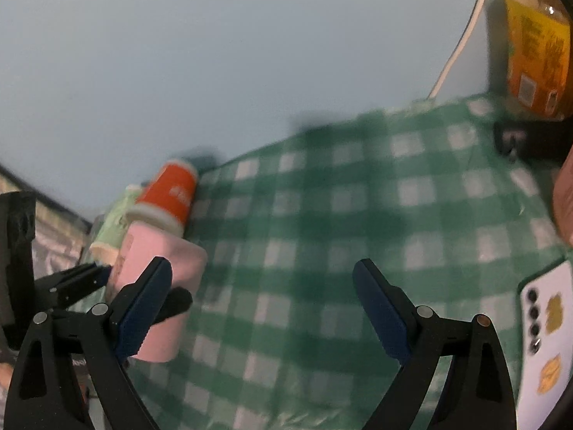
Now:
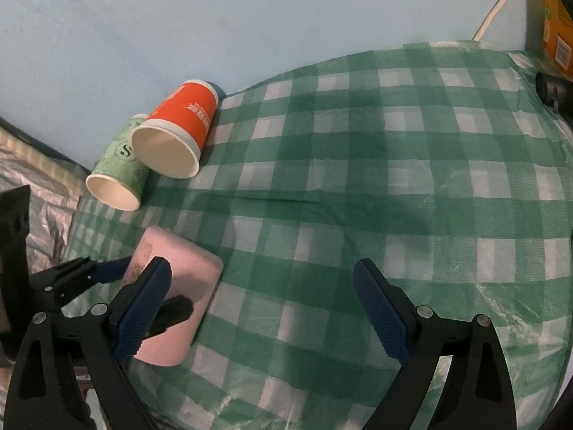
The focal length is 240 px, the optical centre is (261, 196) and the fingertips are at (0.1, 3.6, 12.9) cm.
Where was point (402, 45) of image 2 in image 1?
[357, 116]
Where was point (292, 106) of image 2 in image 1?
[258, 184]
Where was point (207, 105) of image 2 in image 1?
[187, 185]
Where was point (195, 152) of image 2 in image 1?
[178, 230]
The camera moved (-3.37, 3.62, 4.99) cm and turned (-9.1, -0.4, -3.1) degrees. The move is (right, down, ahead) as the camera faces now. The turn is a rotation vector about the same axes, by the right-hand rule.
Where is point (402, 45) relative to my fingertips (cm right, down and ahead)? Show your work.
Match in image 1: (357, 116)
Lens distortion: too large to triangulate
Depth by eye ~ 19.6 cm
Right of the camera ~ 15.9 cm
Down from the camera ~ -17.1 cm
Offset = (right, down, depth) - fingertips = (15.9, -17.1, 19.6) - (0.1, 3.6, 12.9) = (15.8, -20.7, 6.7) cm
Between the fingers? no
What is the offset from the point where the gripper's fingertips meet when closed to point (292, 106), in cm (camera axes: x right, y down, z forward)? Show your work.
Match in image 1: (258, 184)
Lens distortion: too large to triangulate
Depth by eye ~ 24.2 cm
Right of the camera ~ 3.3 cm
Down from the camera ~ -9.7 cm
Offset = (right, down, depth) - fingertips = (3.3, -9.7, 24.2) - (0.1, 3.6, 12.9) = (3.2, -13.3, 11.3) cm
Between the fingers? no
